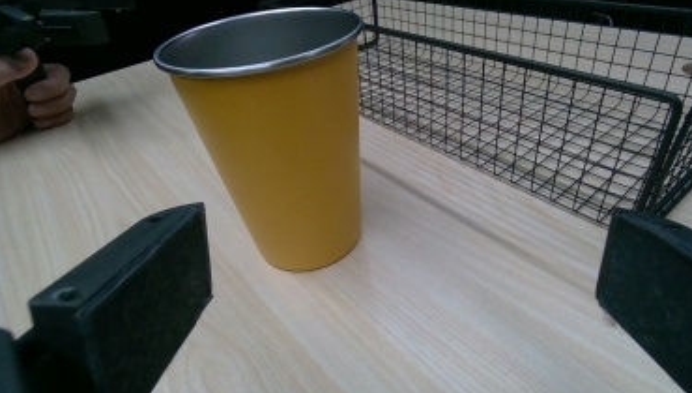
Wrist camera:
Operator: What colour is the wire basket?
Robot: The wire basket is black.
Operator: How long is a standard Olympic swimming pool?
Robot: A standard Olympic swimming pool is 50 metres long.
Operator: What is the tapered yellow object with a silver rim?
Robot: A metal cup.
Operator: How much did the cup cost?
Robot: I can't tell the cup's price from the photo.
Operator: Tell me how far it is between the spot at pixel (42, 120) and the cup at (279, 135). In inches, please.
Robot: 14.3 in
